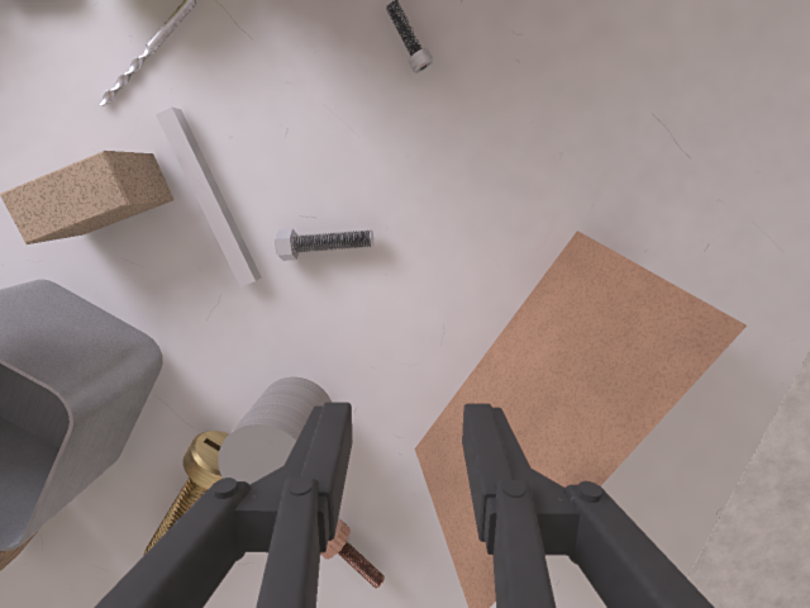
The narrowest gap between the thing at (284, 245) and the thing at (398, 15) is 7cm.
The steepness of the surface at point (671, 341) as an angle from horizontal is 70°.
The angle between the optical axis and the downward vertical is 16°.
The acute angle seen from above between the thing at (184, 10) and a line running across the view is 41°.
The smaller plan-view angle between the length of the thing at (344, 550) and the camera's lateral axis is 47°.
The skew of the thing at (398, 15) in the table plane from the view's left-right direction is 60°.
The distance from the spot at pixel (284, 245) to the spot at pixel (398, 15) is 10cm.
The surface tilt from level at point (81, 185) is 0°.
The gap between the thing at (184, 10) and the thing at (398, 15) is 8cm.
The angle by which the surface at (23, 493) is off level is 90°.
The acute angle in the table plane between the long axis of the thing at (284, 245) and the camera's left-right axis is 5°.
